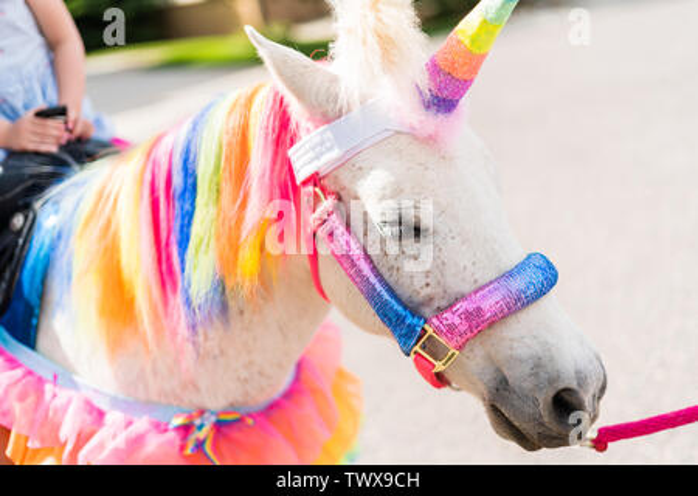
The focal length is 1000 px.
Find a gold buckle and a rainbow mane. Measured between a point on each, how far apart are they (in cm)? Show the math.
Gold buckle: pixel (428, 357), depth ~ 118.1 cm
Rainbow mane: pixel (171, 222), depth ~ 127.4 cm
Gap in the image plane ~ 35.8 cm
Depth gap = 127.4 - 118.1 = 9.3 cm
Straight-line distance = sqrt(gap in the image plane**2 + depth gap**2) = sqrt(35.8**2 + 9.3**2) = 37.0 cm
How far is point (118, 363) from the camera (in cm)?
132.4
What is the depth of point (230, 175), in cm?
123.1
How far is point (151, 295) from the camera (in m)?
1.290
